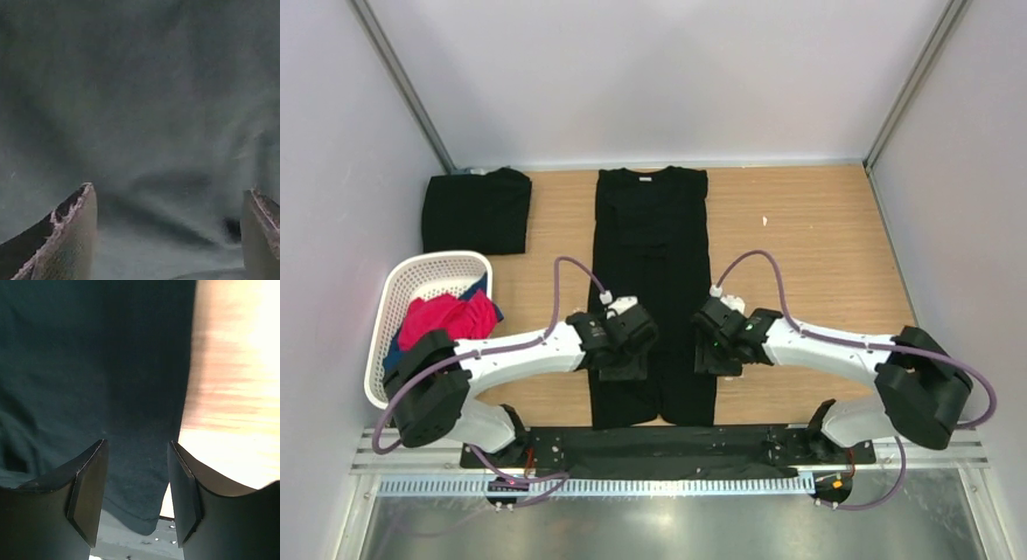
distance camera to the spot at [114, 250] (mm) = 203
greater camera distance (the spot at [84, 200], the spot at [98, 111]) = spot at [98, 111]
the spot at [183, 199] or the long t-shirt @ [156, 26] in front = long t-shirt @ [156, 26]
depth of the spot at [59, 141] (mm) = 174
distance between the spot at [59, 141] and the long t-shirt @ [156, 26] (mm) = 52
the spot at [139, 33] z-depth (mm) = 156
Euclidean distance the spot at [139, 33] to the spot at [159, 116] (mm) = 31
